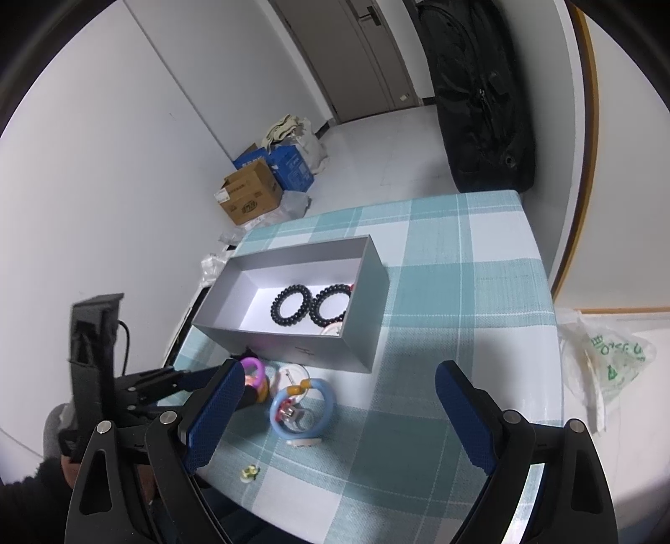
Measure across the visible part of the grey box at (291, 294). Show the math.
Actual span: about 11.2 cm
Opposite edges: (281, 361), (300, 245)
Span in the image = sqrt((300 - 281)^2 + (361 - 245)^2) = 118 px
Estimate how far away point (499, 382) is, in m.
0.153
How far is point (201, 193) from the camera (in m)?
1.090
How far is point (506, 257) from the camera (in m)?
0.210
